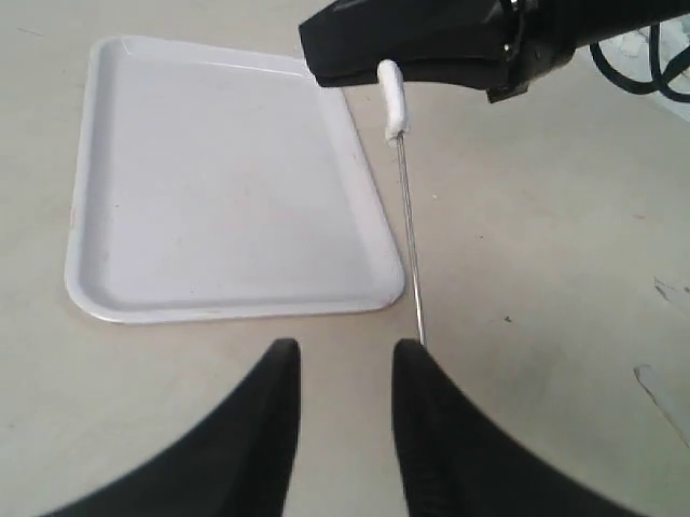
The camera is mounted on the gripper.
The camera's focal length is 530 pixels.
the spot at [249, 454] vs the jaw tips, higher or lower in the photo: lower
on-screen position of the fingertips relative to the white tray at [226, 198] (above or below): below
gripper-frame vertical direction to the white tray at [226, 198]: down
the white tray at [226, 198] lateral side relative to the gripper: left
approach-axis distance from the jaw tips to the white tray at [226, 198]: 9 inches
